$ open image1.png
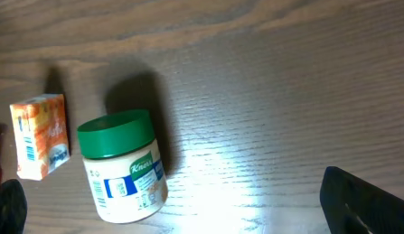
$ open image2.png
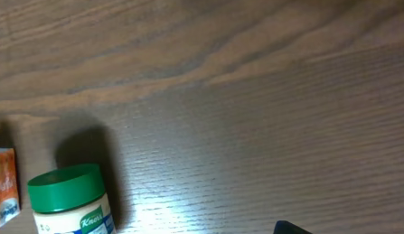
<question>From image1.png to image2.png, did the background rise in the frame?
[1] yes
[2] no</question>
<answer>2</answer>
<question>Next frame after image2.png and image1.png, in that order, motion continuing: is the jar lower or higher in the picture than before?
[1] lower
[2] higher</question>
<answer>2</answer>
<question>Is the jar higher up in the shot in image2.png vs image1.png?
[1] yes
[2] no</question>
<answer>2</answer>
